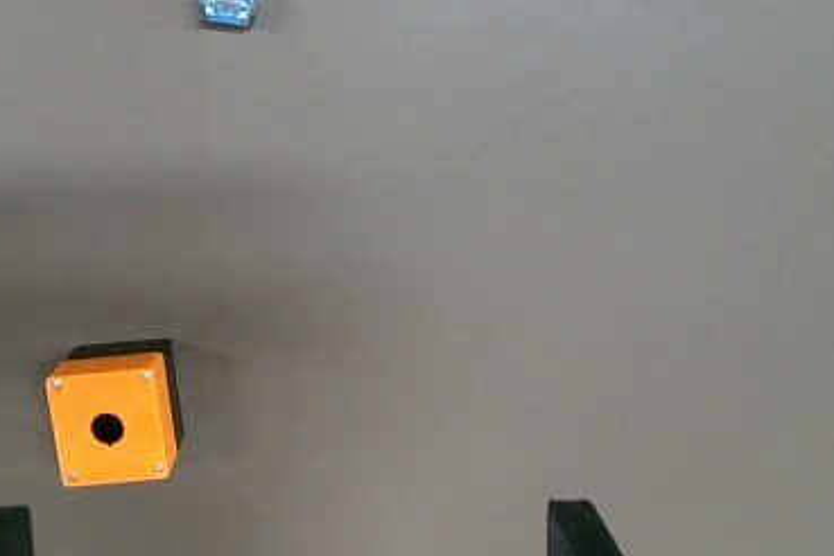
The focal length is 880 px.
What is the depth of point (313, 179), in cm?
61.2
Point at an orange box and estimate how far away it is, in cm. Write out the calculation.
Location: (114, 410)
Edge pixels: (107, 344), (121, 483)
Size in pixels = √((121 - 107)² + (483 - 344)²) = 140 px
Real size ≈ 9.6 cm
Distance = focal length · real size / size in pixels = 880 · 9.6 / 140 = 60.3 cm
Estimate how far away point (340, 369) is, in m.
0.636
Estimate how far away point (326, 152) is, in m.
0.608
